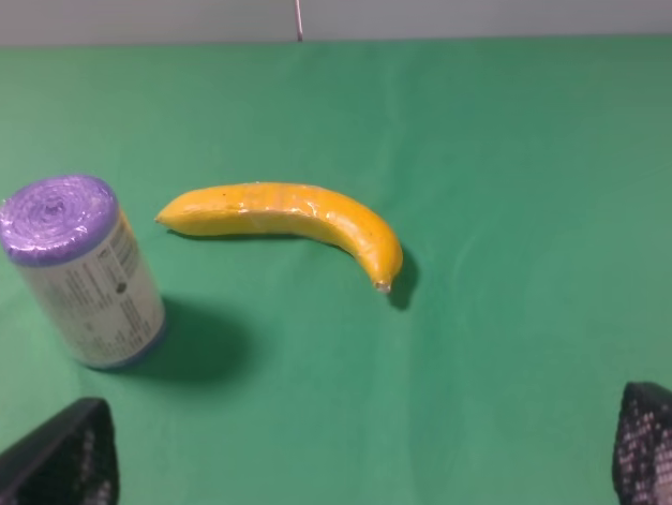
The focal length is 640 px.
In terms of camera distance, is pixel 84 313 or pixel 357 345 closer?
pixel 84 313

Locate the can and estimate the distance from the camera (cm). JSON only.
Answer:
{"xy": [81, 270], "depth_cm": 33.9}

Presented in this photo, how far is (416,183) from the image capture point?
0.512 meters

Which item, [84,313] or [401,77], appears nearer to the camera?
[84,313]

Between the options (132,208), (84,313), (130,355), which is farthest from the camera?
(132,208)

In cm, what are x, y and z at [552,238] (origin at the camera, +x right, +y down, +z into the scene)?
(15.7, -1.0, 47.1)

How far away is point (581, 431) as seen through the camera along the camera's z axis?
1.222 feet

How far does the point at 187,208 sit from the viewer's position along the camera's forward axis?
0.463 metres

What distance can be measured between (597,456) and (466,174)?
23.8cm

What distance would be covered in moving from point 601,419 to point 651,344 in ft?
0.221

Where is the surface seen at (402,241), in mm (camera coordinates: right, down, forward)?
(49, -8, 471)

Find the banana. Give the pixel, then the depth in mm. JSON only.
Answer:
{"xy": [289, 217], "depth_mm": 455}

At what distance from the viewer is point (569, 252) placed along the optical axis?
46.2 cm

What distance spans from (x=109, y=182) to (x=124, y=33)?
0.204m

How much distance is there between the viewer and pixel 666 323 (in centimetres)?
42.0

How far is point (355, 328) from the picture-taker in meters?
0.421

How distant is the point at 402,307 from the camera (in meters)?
0.432

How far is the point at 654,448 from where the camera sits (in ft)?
0.360

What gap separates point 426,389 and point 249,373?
109 millimetres
